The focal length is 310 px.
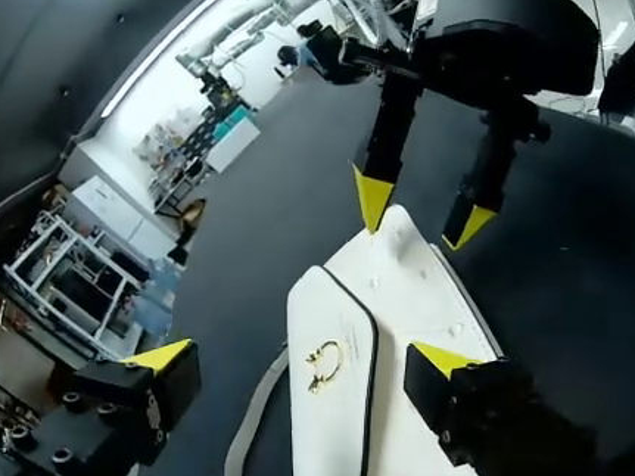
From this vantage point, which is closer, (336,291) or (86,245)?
(336,291)

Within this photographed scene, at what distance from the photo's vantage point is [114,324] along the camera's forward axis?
321.6cm

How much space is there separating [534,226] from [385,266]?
12.4cm

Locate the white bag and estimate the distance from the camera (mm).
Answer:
(338, 441), 142 mm

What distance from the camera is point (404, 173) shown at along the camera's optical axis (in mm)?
373

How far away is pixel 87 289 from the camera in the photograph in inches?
122.65

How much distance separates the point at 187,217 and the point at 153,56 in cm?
310.7

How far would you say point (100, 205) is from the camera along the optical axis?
4.019 m

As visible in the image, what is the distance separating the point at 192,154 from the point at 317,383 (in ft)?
18.299

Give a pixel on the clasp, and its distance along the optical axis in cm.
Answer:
(326,363), 18.7 cm

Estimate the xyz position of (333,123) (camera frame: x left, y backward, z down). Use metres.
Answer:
(-0.042, -0.728, -0.281)

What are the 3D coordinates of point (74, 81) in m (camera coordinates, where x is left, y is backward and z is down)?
(4.443, -3.908, -2.925)

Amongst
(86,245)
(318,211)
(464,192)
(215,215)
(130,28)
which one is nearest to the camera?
(464,192)

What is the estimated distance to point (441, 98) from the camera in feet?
1.421

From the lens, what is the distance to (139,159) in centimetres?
522.1

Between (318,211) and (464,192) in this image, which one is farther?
(318,211)

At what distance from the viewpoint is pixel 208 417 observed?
30.9 centimetres

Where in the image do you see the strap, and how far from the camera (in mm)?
(234, 466), 228 mm

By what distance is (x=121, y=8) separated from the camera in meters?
3.428

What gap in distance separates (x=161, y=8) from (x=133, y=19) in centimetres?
54.6
